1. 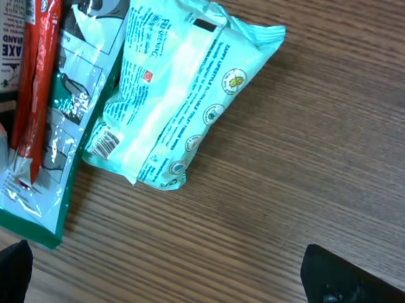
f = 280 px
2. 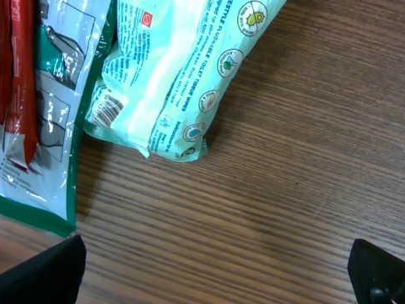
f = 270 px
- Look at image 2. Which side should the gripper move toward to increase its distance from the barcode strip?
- Right
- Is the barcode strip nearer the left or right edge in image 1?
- Left
